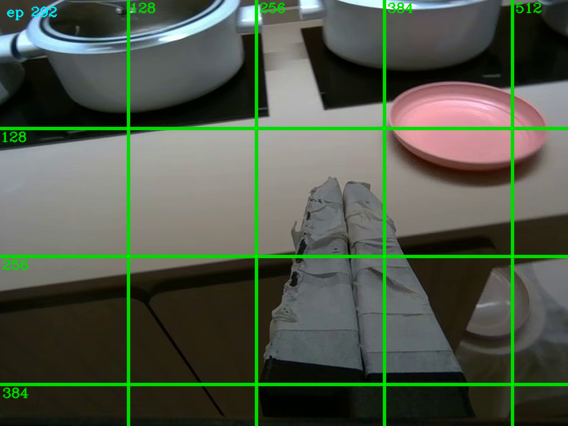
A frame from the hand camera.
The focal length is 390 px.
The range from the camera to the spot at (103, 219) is 46 centimetres.
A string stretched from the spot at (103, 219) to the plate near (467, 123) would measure 49 centimetres.
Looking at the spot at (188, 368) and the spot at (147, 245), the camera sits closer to the spot at (147, 245).
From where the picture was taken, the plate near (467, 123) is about 53 centimetres away.
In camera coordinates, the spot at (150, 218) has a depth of 45 centimetres.
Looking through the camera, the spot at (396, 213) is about 42 centimetres away.
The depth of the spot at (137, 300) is 43 centimetres.
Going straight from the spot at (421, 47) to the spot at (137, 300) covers 55 centimetres.
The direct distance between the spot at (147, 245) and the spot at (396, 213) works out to 27 centimetres.
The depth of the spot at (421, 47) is 60 centimetres.
